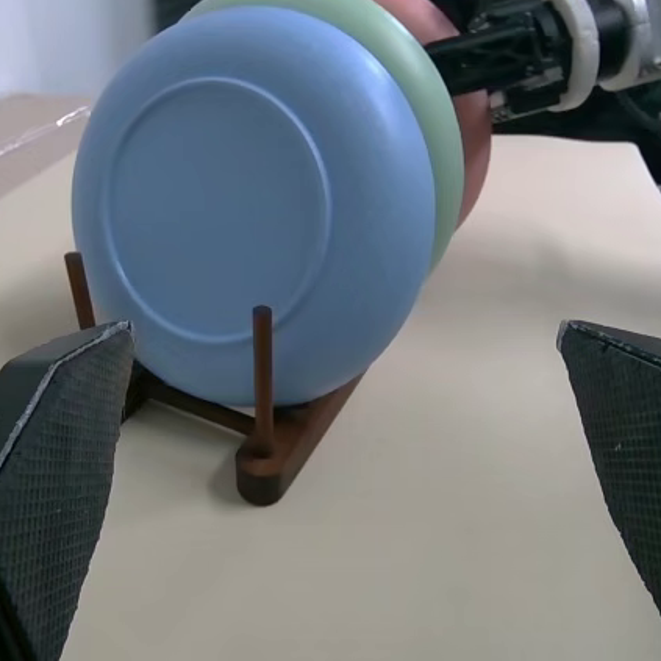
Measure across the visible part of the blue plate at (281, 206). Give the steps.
Actual span ≈ 16.5 cm
Opposite edges: (72, 206), (433, 206)
Span in pixels = 433 - 72 = 361 px
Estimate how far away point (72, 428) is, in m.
0.08
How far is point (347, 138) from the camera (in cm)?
24.0
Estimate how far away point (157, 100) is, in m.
0.25
